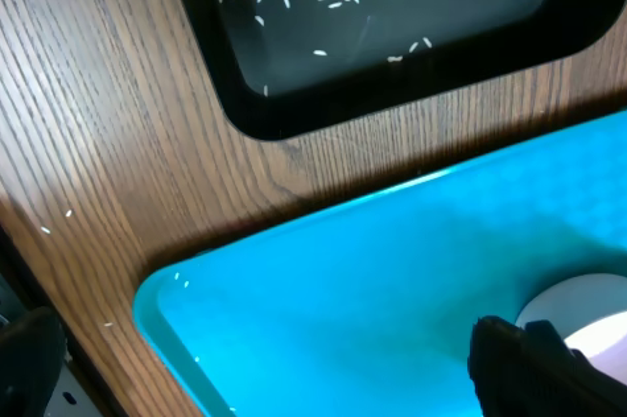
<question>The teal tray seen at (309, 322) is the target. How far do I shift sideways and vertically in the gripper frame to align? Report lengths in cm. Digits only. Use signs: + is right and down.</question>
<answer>3.2, 17.2</answer>
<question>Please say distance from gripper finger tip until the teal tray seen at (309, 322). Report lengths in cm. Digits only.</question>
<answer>24.9</answer>
